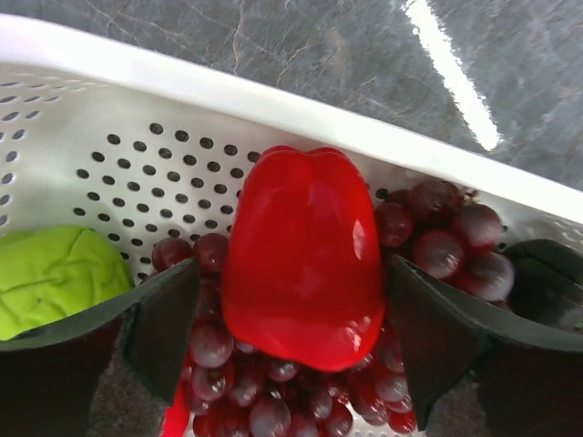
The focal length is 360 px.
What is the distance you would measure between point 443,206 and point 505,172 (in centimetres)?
5.3

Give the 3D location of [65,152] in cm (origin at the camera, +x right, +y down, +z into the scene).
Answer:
(-10.8, -3.2, 16.5)

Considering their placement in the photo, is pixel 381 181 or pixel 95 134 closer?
pixel 95 134

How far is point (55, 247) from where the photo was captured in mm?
148

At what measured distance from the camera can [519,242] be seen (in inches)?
8.30

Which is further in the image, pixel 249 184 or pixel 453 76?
pixel 453 76

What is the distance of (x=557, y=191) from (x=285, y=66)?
0.395 feet

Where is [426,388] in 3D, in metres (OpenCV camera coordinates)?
(0.035, 0.046, 0.096)

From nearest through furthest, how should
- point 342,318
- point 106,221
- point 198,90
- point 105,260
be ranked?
point 198,90, point 342,318, point 105,260, point 106,221

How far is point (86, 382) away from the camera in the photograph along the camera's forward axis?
0.206ft

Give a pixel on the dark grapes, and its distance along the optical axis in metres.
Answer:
[437, 237], 0.149 metres

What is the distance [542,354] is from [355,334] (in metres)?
0.10

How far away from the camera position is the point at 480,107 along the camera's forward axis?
185mm

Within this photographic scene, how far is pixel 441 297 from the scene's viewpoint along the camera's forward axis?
0.320ft

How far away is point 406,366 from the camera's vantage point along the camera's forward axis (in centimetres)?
11.4

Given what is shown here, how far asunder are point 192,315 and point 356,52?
13.6 centimetres

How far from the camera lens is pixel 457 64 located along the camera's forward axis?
174mm

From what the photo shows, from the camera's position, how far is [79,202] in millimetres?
179
